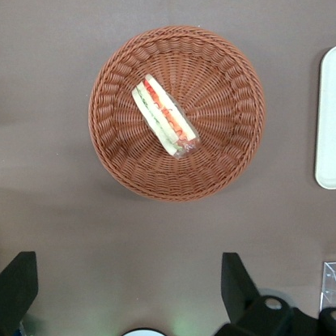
the basket seen at 218,71 real width:
29.0 cm
